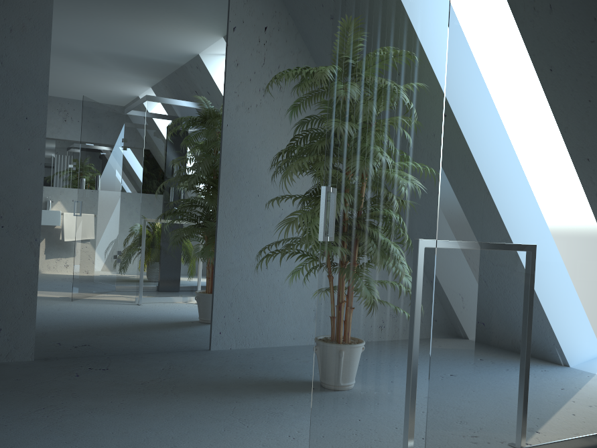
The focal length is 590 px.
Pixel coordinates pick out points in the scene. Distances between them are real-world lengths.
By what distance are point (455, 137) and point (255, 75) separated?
9.44ft

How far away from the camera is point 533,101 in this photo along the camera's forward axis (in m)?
1.42

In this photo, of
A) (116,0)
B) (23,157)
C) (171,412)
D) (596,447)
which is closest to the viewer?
(596,447)

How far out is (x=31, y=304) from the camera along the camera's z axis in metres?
3.53

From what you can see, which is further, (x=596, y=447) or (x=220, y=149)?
(x=220, y=149)

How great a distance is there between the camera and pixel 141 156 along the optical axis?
3826 mm

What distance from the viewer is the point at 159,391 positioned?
3.05 m

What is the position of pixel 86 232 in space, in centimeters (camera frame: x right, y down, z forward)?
(-130, 5, 368)

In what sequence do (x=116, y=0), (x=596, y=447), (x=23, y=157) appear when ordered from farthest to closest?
(x=116, y=0) > (x=23, y=157) > (x=596, y=447)

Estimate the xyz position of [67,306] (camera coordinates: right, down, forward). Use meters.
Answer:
(-1.41, 0.50, 3.64)

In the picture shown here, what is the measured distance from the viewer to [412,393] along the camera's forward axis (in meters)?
1.53

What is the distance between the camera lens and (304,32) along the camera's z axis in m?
4.26

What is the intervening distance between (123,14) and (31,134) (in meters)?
0.95

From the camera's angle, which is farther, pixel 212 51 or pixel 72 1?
pixel 212 51

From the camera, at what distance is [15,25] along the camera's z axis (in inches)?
136

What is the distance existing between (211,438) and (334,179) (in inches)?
53.0

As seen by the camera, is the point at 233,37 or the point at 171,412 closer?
the point at 171,412

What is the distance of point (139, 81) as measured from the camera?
3812 millimetres

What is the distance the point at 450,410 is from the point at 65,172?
9.49 ft

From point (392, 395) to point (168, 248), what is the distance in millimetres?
2628

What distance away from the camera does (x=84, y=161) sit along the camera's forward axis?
12.0 feet

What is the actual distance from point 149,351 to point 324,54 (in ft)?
7.76

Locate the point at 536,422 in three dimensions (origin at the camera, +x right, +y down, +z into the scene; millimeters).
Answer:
(563, 470, 1395)
